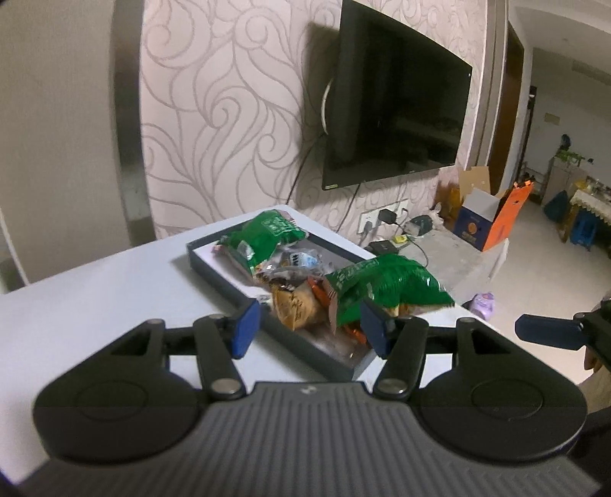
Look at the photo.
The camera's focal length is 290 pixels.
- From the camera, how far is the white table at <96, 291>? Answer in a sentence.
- In this image, the depth of the white table at <96, 291> is roughly 32.6 cm.
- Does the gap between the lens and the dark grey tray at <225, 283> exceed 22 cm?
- yep
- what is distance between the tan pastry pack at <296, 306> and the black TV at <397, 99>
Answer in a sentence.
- The tan pastry pack at <296, 306> and the black TV at <397, 99> sit about 74.9 cm from each other.
